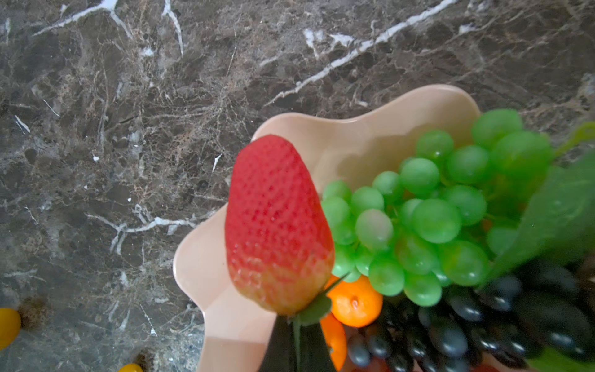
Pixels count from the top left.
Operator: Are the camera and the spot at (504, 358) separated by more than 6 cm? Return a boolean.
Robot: true
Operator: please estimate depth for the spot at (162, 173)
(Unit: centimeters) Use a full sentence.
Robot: The spot at (162, 173) lies at roughly 20.9 cm from the camera.
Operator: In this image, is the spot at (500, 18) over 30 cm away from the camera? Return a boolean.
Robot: false
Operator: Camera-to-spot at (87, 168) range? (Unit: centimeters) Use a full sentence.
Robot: Looking through the camera, the spot at (87, 168) is about 22.2 cm away.
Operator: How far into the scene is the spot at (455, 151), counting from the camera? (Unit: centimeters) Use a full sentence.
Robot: The spot at (455, 151) lies at roughly 10.6 cm from the camera.
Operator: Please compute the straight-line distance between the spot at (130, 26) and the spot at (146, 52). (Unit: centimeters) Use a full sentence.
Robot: The spot at (146, 52) lies at a distance from the spot at (130, 26) of about 3.2 cm.
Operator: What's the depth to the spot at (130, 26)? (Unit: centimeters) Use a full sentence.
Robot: The distance from the camera to the spot at (130, 26) is 21.3 cm.
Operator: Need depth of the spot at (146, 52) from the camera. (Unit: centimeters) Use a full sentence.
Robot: Seen from the camera, the spot at (146, 52) lies at a depth of 21.0 cm.
